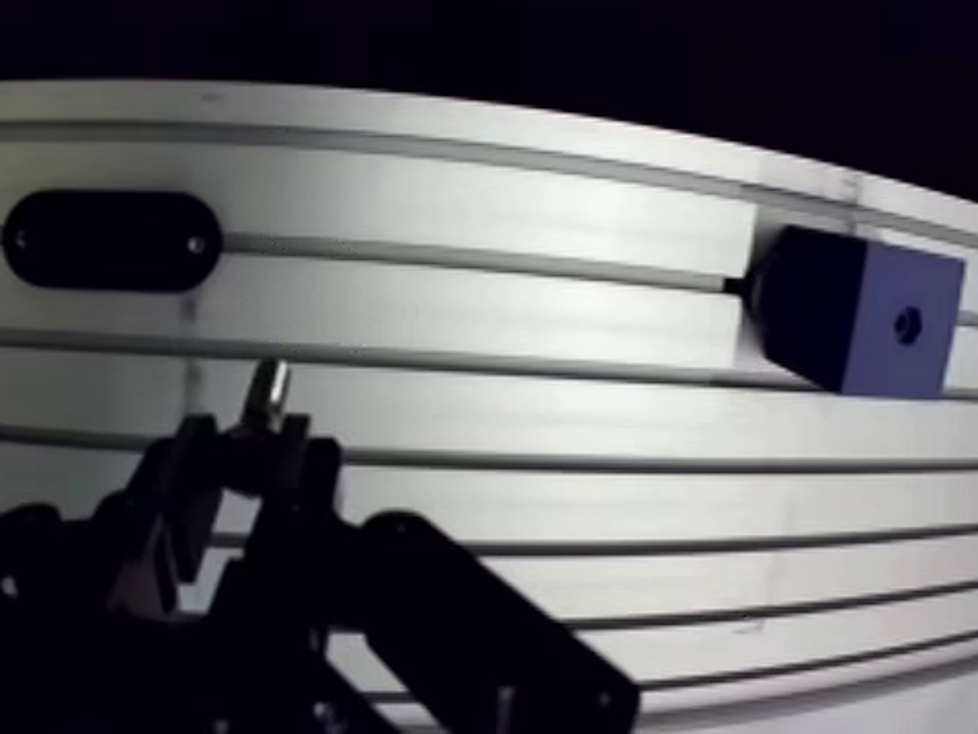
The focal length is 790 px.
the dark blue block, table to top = 7.3 cm
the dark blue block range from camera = 31.9 cm
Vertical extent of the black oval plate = 1.8 cm
